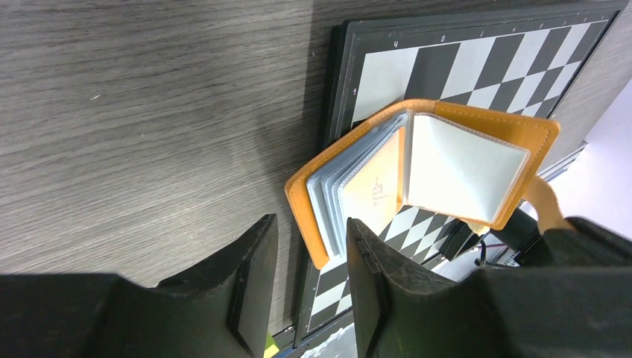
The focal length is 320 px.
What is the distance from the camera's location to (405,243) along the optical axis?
33.2cm

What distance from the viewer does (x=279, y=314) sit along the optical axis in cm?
31.6

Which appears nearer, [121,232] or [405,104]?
[121,232]

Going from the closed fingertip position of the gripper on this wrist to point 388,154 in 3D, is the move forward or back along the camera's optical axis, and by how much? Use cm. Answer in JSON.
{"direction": "forward", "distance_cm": 3.2}

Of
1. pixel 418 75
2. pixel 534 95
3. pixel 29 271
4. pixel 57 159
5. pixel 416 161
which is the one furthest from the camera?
pixel 534 95

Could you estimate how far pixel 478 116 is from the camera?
0.172 m

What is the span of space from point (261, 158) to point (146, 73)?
0.073 metres

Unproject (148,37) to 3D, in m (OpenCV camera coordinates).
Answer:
(-0.059, -0.050, 0.112)

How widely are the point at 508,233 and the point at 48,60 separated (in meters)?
0.598

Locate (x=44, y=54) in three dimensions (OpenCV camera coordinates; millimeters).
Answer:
(-84, -39, 99)

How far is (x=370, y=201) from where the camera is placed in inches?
7.55

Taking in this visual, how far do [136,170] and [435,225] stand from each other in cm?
30.6

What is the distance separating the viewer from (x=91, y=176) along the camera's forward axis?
12.9 cm

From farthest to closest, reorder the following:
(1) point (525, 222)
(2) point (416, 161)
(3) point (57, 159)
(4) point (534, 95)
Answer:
1. (1) point (525, 222)
2. (4) point (534, 95)
3. (2) point (416, 161)
4. (3) point (57, 159)

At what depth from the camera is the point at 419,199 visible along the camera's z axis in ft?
0.720

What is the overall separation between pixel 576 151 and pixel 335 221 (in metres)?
0.734

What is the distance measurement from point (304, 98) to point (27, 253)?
0.462 feet

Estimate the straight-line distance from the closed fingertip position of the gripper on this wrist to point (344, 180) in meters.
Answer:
0.027

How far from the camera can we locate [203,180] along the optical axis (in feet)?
0.534

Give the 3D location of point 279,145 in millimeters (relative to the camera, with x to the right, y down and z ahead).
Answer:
(-20, -19, 178)

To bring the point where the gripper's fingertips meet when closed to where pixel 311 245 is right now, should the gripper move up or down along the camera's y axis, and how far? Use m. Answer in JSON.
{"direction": "down", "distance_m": 0.020}

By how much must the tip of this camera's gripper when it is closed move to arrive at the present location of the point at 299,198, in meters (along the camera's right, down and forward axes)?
(-0.005, -0.009, 0.015)

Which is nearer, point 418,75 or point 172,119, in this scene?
point 172,119

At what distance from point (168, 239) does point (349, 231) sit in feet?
0.348

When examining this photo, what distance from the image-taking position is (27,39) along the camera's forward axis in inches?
3.73

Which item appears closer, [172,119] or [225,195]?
[172,119]

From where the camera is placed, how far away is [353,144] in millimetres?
170
